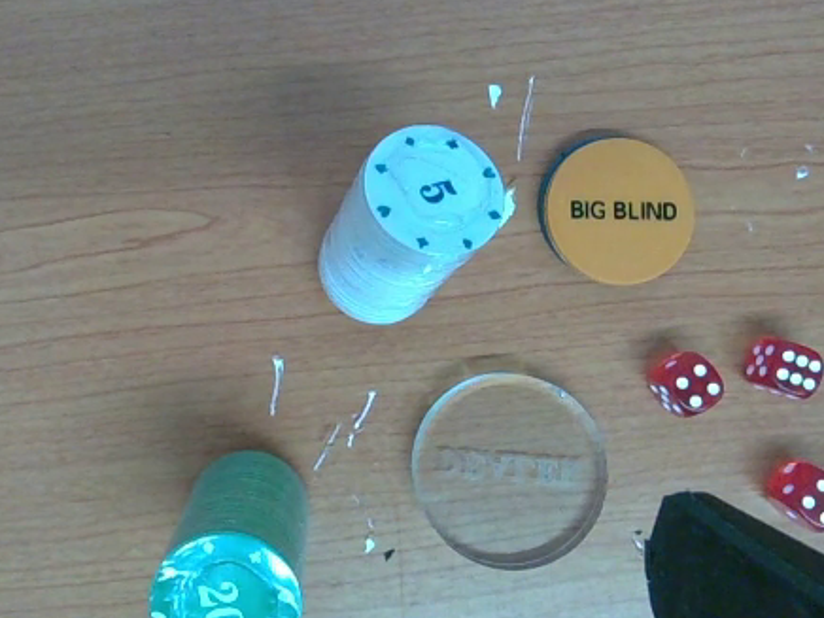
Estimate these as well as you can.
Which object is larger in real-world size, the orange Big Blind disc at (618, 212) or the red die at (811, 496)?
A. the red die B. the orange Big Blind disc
B. the orange Big Blind disc

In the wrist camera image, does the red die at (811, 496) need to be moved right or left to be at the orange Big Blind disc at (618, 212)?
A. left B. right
A. left

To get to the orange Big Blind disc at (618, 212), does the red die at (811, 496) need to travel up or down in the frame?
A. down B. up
B. up

